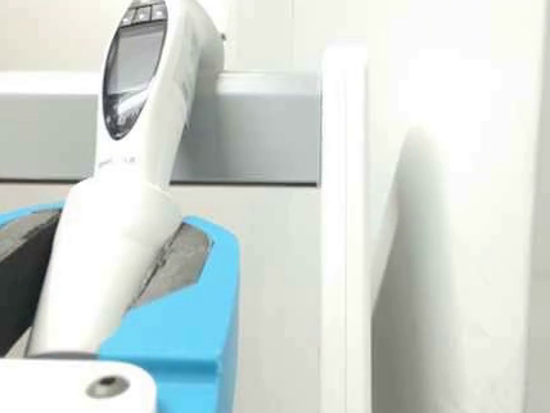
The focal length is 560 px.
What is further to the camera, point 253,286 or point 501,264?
point 253,286

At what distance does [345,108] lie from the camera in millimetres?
233

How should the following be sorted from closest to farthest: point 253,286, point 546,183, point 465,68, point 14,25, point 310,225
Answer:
point 546,183, point 465,68, point 310,225, point 253,286, point 14,25

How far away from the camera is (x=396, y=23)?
27.3 cm

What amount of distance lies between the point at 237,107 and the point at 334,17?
0.12 meters

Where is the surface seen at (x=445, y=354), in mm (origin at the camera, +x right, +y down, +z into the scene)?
(76, 66, 251)

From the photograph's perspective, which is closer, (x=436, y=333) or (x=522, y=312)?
(x=522, y=312)

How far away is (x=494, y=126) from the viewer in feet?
0.72

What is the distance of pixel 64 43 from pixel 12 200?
12.31 inches

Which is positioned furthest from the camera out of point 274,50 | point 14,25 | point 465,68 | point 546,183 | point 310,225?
point 14,25

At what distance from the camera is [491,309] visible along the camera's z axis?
0.23 metres

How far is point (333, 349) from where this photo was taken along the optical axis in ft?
0.72

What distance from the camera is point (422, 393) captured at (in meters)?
0.27

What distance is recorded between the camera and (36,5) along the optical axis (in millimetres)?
1019

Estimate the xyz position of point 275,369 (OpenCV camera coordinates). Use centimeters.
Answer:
(0.1, 11.9, 41.4)

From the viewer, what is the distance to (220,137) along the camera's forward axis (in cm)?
24.1

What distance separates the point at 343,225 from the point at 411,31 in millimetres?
106

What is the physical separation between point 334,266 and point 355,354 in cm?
3.4

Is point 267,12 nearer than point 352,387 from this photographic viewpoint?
No

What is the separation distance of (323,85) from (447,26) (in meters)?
0.06

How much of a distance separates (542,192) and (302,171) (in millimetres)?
93

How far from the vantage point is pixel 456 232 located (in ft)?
0.79

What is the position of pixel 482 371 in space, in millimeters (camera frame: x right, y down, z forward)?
(85, 67, 231)
